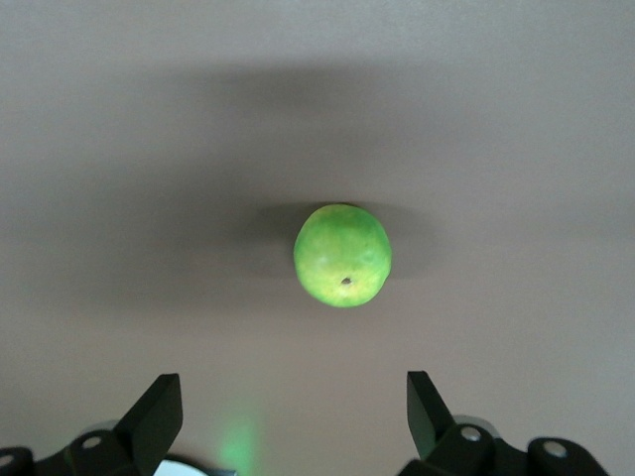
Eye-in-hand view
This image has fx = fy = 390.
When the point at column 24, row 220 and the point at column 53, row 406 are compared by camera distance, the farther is the point at column 53, row 406.
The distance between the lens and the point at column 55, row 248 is 377 mm.
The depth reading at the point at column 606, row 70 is 271 mm.
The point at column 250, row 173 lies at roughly 327 mm from the camera.
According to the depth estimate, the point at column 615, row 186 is 311 mm from the camera.
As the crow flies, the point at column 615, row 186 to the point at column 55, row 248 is 511 mm.
